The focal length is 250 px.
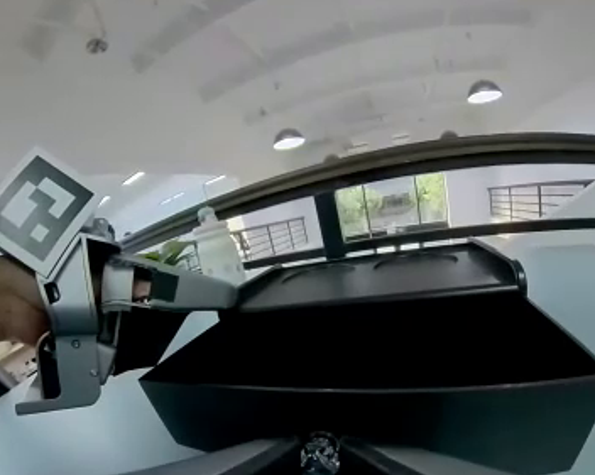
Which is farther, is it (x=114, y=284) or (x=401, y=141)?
(x=401, y=141)

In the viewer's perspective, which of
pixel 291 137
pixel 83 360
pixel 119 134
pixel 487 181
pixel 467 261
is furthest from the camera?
pixel 487 181

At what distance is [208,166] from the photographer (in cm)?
475.7

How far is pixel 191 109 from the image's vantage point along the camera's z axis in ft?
13.575

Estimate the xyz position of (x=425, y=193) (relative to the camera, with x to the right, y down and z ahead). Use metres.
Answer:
(3.236, -1.250, 6.290)

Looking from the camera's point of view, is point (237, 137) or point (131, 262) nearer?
point (131, 262)

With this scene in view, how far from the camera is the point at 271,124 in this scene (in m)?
5.323

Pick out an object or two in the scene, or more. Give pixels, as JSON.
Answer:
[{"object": "small shiny knob", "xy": [318, 453]}]

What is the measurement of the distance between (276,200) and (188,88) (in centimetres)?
430.5

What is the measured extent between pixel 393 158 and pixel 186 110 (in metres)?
4.416

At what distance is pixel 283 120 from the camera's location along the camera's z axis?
17.739 feet

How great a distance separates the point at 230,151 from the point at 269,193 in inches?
187.39

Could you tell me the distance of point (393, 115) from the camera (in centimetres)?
563.3

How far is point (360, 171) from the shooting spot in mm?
672

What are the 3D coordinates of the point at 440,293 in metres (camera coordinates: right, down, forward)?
(0.094, 0.033, 0.151)

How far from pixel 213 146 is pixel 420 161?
15.707 feet

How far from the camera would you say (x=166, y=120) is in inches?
149.13

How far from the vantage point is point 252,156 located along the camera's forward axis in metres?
5.542
